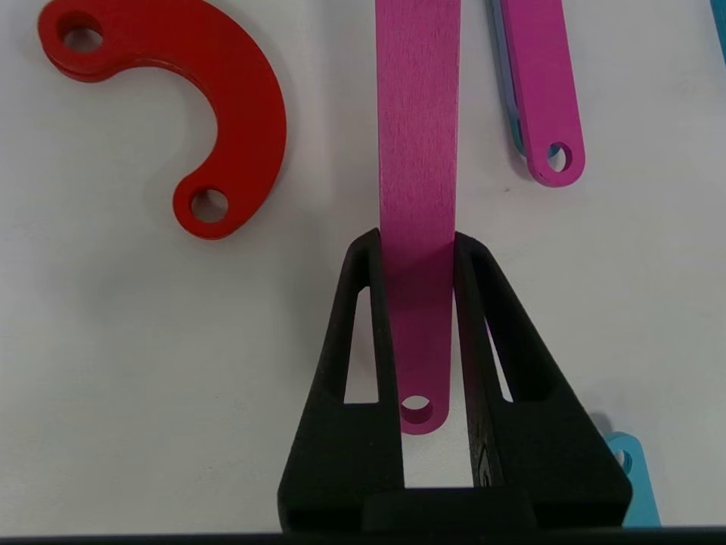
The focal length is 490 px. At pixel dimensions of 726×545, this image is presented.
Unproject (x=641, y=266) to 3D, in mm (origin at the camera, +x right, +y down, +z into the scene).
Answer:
(101, -2, 172)

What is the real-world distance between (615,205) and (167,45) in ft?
0.495

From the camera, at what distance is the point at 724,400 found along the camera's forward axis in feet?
0.600

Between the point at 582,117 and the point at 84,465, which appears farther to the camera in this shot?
the point at 582,117

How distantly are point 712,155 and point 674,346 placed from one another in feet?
0.246

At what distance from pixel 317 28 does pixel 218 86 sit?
0.119 feet

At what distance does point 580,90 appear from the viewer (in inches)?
6.53

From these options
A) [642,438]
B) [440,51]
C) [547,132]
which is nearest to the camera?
[440,51]

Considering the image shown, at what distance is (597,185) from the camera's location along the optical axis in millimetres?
167

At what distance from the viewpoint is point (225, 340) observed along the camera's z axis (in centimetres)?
13.7

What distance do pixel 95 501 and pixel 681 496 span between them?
0.198 metres

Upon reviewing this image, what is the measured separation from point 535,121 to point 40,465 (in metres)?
0.167

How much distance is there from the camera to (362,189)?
0.147 m

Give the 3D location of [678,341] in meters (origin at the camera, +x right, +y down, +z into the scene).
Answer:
(0.119, 0.026, 0.177)

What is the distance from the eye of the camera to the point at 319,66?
143mm

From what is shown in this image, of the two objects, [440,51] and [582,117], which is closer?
[440,51]

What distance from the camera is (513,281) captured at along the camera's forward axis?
15.9 cm

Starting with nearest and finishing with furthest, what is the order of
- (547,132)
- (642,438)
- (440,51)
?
(440,51) < (547,132) < (642,438)

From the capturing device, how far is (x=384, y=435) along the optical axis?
0.074 metres

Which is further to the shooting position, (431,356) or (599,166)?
(599,166)

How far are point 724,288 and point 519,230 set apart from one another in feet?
0.306

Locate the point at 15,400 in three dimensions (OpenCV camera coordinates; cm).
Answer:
(-8.7, 3.2, 12.5)

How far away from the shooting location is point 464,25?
15.5 cm
